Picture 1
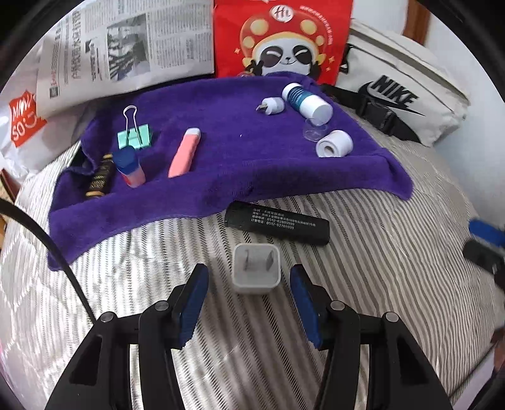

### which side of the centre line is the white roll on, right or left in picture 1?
right

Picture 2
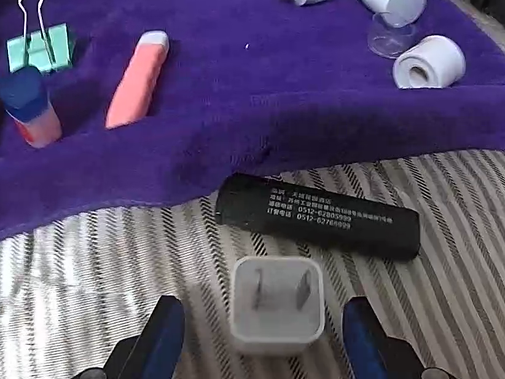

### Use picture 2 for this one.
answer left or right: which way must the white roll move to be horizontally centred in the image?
left

